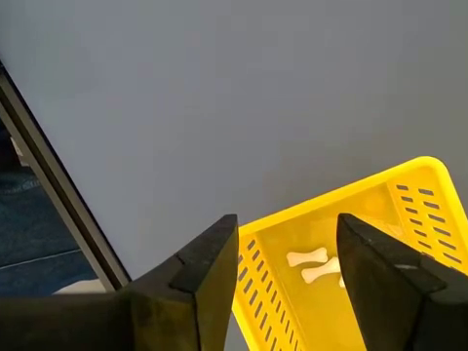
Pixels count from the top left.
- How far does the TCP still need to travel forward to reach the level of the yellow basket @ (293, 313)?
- Approximately 6.9 centimetres.
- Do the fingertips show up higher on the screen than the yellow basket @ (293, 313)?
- Yes.
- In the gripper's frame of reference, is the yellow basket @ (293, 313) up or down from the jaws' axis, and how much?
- Down by 10.4 centimetres.
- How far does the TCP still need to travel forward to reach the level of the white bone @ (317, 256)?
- Approximately 7.4 centimetres.
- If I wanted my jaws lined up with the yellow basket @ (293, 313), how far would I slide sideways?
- Right by 1.1 centimetres.
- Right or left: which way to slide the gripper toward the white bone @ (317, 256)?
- Right.
